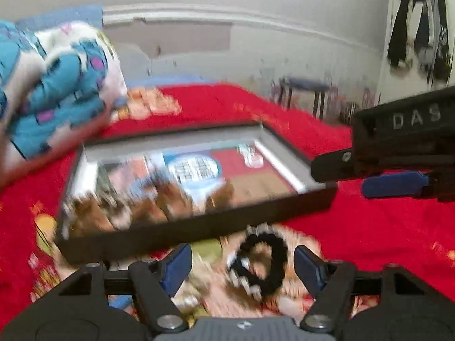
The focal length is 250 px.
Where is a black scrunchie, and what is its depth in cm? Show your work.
Position in the image: (268, 285)
Endpoints: (247, 280), (283, 239)
Span in the image = sqrt((283 - 247)^2 + (280 - 239)^2) = 55 px
Real span ≈ 4.7 cm
Depth = focal length * real span / span in the image = 250 * 4.7 / 55 = 21.4 cm
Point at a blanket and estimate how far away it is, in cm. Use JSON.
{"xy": [428, 236], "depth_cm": 25.6}
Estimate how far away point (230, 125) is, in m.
0.436
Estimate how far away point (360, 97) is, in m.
2.413
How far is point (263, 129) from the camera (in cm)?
45.5
